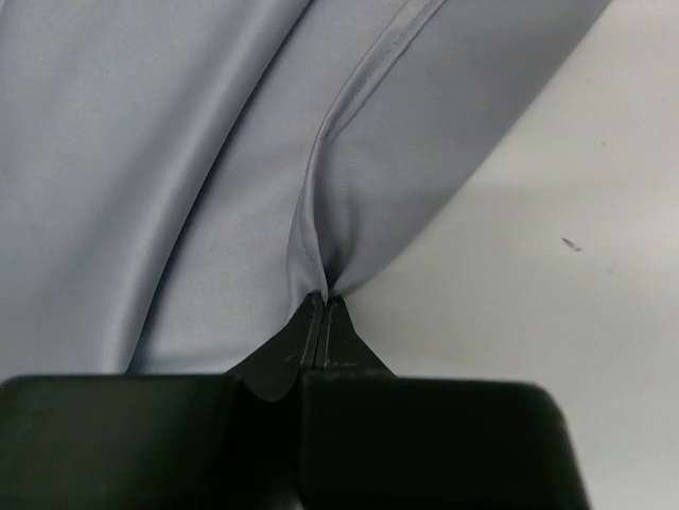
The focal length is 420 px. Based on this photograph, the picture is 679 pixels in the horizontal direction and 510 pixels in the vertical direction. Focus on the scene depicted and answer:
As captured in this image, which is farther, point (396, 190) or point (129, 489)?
point (396, 190)

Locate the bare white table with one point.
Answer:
[561, 320]

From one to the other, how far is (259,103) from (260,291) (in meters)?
0.077

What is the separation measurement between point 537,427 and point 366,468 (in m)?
0.013

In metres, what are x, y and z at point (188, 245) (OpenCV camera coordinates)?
(-0.065, -0.006, 0.180)

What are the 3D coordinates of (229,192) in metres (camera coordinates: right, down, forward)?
(-0.046, -0.028, 0.175)

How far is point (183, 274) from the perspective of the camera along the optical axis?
0.590ft

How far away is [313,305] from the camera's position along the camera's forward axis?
131mm

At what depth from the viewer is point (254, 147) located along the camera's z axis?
17.2 cm

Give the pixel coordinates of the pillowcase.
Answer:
(159, 159)

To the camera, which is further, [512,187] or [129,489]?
[512,187]

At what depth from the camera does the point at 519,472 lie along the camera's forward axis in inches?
1.15

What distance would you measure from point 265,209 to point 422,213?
0.063m

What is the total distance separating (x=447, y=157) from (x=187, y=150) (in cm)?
10.2

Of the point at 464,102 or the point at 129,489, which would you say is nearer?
the point at 129,489

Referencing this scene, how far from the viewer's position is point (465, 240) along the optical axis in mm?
155

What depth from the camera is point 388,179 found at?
0.156 meters

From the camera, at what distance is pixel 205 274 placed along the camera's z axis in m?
0.177

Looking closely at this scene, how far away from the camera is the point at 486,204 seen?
15.4 centimetres
